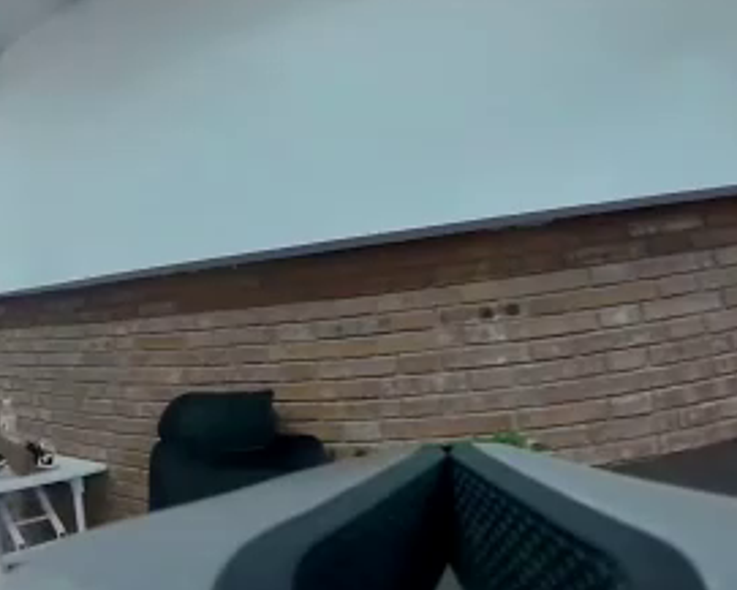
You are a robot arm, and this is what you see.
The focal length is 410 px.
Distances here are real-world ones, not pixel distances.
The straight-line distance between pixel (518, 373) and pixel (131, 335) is 130.3 cm.
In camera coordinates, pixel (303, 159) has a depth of 112.3 cm.
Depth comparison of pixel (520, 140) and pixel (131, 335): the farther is pixel (131, 335).
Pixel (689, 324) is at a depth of 88.0 cm.
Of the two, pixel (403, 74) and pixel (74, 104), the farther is pixel (74, 104).
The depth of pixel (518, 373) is 101.6 cm.
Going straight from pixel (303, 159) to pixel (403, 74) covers 37.7 cm.
